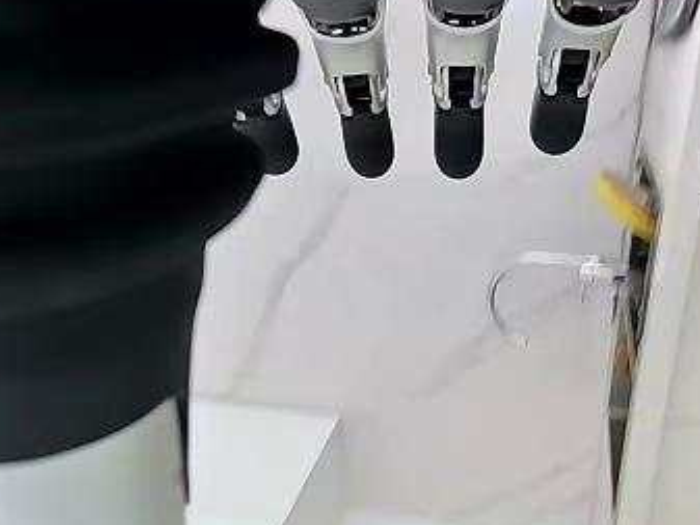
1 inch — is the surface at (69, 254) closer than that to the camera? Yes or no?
no
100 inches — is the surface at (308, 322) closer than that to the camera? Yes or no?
yes
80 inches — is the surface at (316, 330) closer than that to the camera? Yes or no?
yes
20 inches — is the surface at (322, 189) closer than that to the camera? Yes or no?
no
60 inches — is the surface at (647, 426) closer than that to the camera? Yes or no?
yes
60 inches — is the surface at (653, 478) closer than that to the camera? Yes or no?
yes
